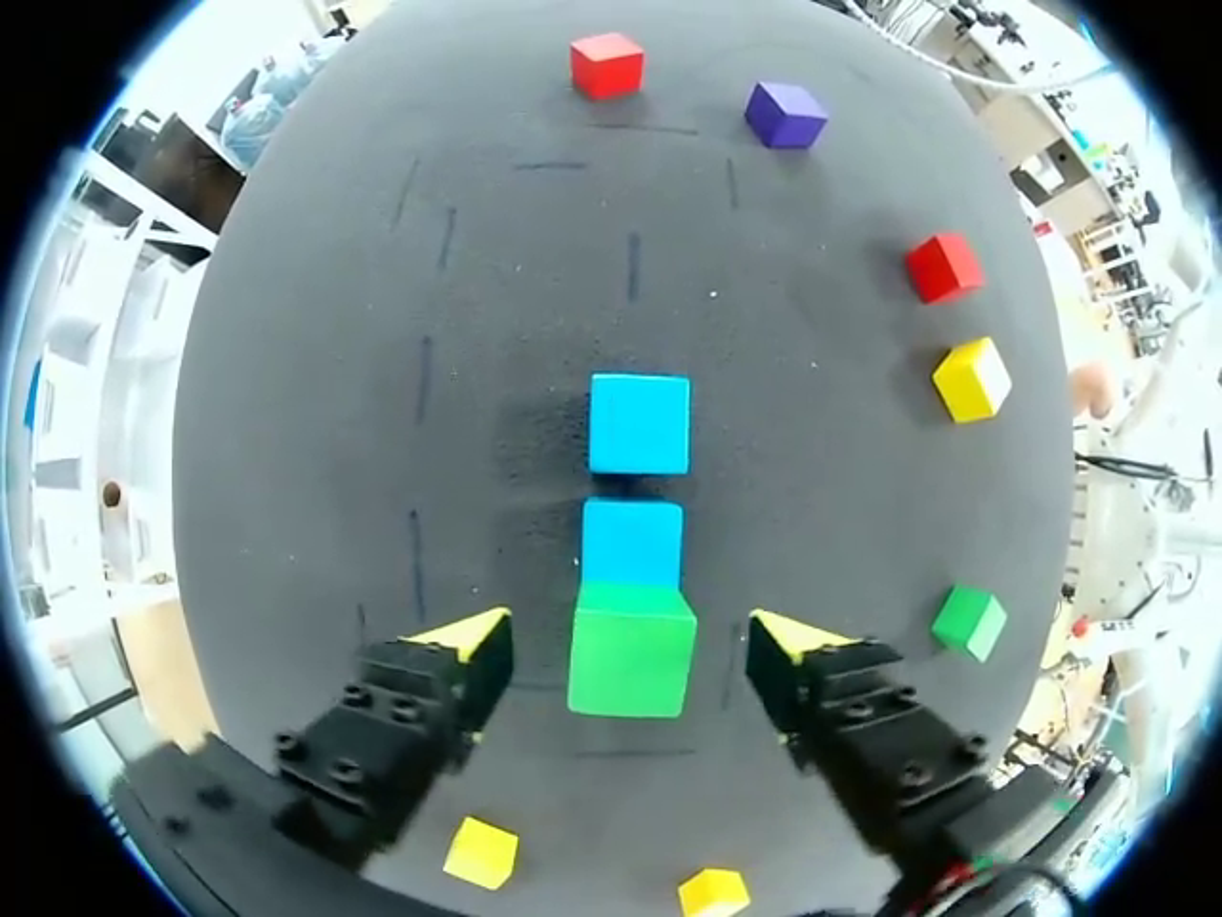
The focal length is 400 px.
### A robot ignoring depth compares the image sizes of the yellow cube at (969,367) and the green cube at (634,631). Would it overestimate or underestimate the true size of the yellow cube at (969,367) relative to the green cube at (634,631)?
Underestimate.

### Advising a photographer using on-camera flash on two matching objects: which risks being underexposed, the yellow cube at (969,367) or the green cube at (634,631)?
The yellow cube.

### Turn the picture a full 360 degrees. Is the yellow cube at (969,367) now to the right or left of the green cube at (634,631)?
Right.

